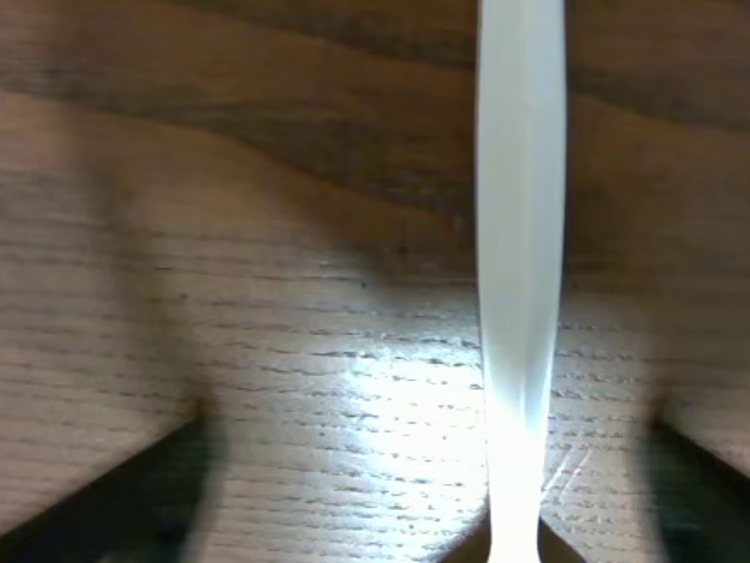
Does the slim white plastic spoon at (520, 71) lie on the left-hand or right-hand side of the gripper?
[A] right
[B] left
[A]
